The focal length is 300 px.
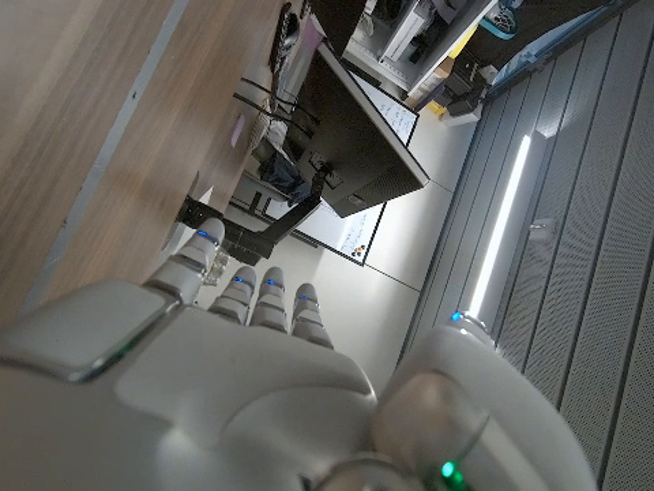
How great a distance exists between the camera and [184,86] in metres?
0.33

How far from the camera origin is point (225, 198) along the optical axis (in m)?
1.10

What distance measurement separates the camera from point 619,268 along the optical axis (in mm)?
1287

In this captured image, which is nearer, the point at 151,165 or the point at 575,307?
the point at 151,165

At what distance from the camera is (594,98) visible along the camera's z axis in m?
1.75

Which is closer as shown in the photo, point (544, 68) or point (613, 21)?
point (613, 21)

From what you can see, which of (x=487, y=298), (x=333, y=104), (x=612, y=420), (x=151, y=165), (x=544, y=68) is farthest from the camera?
(x=544, y=68)

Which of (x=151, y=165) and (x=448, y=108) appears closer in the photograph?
(x=151, y=165)

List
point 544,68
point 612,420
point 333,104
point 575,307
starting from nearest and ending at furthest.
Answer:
point 333,104
point 612,420
point 575,307
point 544,68

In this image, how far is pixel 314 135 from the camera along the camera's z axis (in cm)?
89.6

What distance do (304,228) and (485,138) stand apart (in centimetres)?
173.8

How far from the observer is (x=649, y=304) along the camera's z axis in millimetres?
1141

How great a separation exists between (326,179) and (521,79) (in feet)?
7.78

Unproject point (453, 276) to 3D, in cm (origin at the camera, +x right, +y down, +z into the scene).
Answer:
(92.5, 20.9, 220.7)

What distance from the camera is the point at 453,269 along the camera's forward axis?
2237 mm

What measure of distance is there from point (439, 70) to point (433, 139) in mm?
530

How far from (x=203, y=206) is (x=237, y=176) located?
643 mm

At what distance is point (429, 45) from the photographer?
85.22 inches

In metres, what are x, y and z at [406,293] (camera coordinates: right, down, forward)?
(0.648, 0.364, 2.441)

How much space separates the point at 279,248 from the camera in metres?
2.18

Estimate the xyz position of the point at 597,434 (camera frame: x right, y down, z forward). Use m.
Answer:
(1.022, 0.659, 1.123)

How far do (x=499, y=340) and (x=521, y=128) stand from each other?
1453 millimetres

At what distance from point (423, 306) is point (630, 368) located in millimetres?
1311
